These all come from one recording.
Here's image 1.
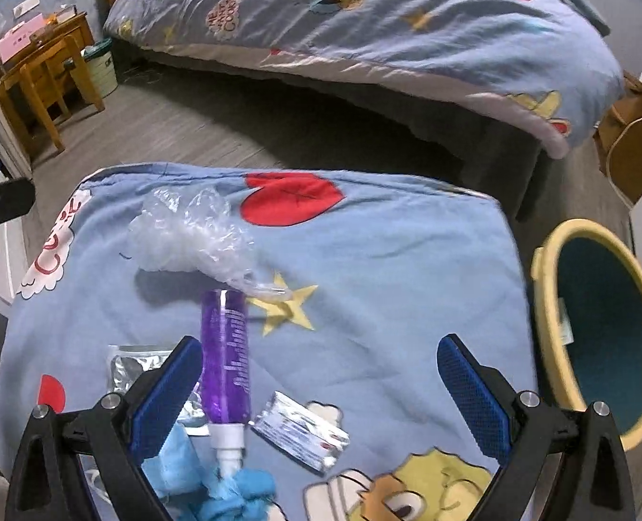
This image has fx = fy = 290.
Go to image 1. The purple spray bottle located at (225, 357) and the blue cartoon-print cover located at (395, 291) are 13 centimeters apart.
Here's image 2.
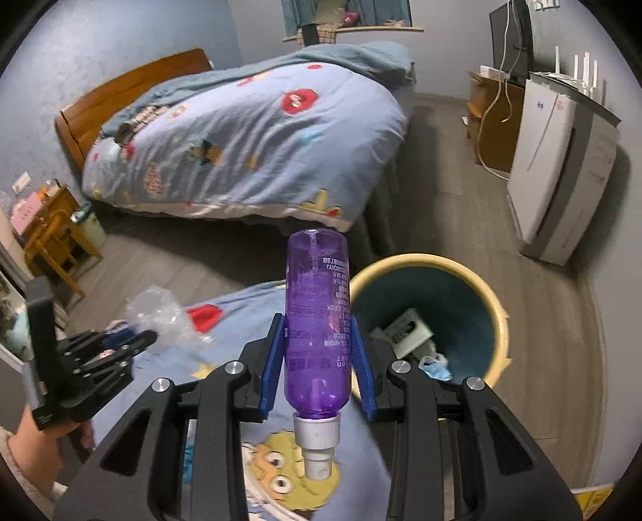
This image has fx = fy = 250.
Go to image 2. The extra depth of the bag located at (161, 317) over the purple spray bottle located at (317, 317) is 11 centimeters.
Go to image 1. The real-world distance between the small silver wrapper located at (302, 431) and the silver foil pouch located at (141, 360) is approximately 13 centimeters.
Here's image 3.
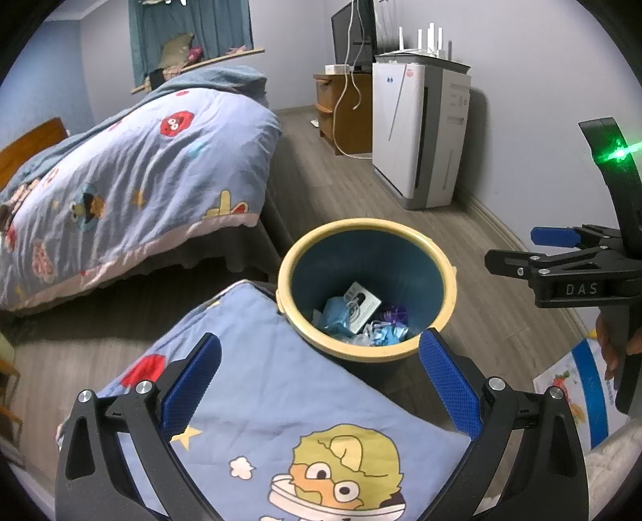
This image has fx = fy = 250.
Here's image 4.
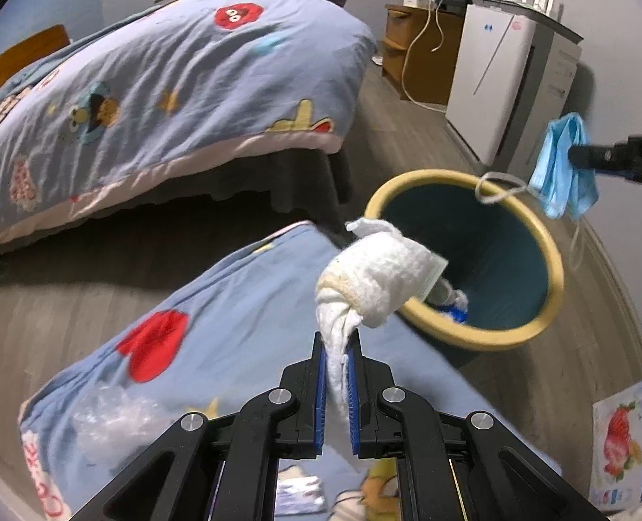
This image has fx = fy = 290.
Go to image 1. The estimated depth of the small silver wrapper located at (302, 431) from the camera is 16 centimeters.
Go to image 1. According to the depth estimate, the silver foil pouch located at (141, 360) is 18 centimeters from the camera.
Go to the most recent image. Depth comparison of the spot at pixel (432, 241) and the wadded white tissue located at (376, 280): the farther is the spot at pixel (432, 241).
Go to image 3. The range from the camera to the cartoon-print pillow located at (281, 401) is 25 centimeters.
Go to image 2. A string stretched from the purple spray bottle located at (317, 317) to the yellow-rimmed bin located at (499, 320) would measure 32 centimeters.
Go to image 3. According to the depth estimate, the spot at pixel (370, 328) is 48 centimeters from the camera.
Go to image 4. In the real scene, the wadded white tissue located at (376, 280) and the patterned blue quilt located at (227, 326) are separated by 19 centimeters, point to point.
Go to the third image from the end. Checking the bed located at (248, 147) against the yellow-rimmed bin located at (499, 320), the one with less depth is the yellow-rimmed bin.
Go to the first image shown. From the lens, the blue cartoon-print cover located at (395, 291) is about 22 centimeters away.
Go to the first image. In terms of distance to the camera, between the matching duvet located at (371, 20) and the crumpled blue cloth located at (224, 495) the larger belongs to the matching duvet.
